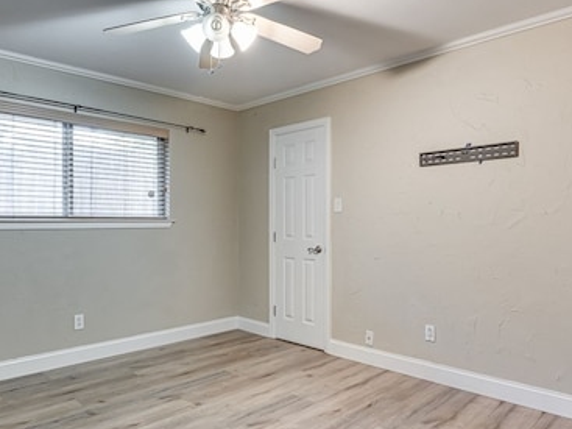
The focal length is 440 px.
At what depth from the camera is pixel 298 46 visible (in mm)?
2553

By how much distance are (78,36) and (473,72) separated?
274 cm

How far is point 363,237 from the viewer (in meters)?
3.85

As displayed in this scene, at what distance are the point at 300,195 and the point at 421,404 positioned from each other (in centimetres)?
214

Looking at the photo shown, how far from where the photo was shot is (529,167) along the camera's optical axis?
10.0 ft

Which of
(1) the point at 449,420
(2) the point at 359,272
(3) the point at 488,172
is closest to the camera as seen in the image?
(1) the point at 449,420

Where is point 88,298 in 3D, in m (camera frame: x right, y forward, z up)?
(-1.71, 3.59, -0.73)

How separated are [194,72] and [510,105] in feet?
7.81

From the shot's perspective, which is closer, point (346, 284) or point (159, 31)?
point (159, 31)

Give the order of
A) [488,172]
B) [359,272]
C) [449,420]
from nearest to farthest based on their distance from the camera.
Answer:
[449,420], [488,172], [359,272]

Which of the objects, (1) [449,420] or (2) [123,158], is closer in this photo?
(1) [449,420]

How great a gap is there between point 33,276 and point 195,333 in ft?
5.64

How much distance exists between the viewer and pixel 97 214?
372cm

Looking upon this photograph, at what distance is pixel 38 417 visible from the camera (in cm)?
249

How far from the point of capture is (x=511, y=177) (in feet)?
10.2

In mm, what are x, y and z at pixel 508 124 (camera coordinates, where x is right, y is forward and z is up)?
(1451, 3139, 587)

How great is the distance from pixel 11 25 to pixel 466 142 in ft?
10.4

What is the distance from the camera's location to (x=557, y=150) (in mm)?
2950

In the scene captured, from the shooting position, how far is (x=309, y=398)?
2.97 metres

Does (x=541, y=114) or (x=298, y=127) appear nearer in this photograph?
(x=541, y=114)

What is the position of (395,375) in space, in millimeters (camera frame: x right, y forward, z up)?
(838, 3507, -1265)

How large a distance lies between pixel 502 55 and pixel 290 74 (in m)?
1.57

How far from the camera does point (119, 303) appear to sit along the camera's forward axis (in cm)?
381
